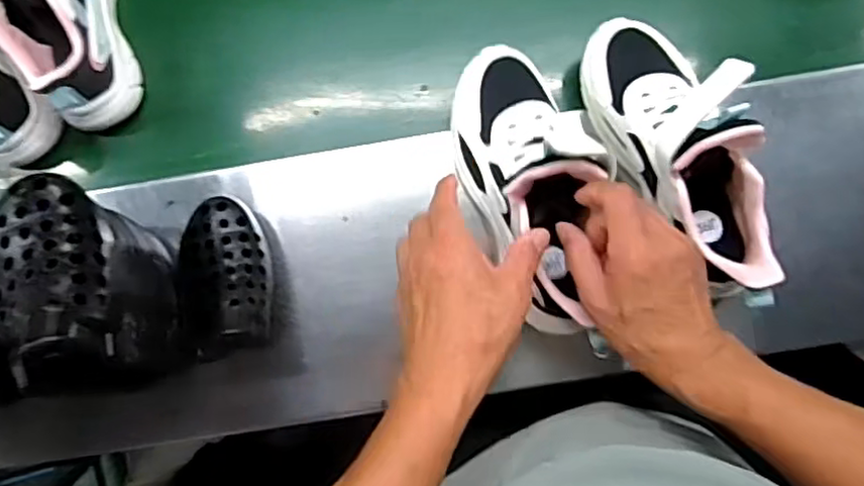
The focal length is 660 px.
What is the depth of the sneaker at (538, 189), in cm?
52.7
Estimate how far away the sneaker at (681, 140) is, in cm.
49.9
